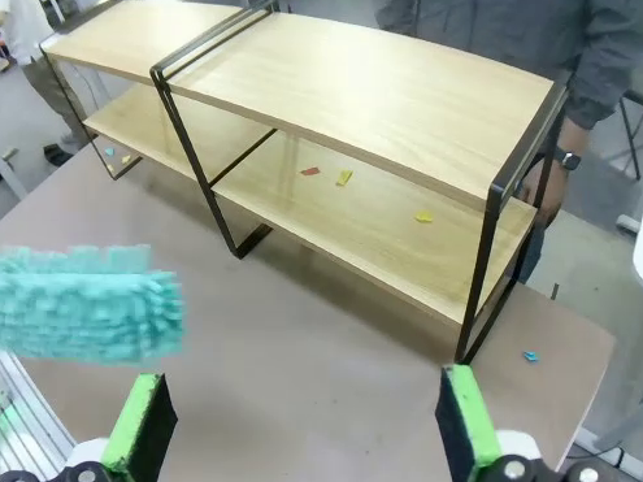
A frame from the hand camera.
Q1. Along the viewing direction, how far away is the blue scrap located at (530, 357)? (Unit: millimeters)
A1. 594 millimeters

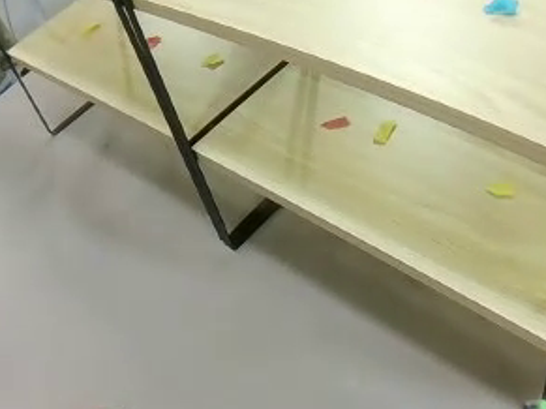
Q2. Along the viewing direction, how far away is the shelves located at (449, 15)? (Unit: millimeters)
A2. 424 millimeters

